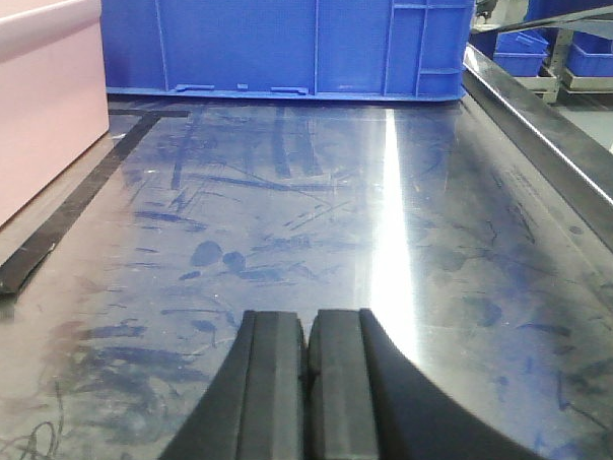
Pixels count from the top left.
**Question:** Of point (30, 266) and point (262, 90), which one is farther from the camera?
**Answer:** Point (262, 90)

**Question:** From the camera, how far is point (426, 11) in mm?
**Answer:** 427mm

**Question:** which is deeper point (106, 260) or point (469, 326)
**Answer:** Point (106, 260)

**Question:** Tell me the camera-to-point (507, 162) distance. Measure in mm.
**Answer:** 362mm

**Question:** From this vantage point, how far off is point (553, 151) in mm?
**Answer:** 338mm

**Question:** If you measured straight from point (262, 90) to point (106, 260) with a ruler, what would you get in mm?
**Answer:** 278mm

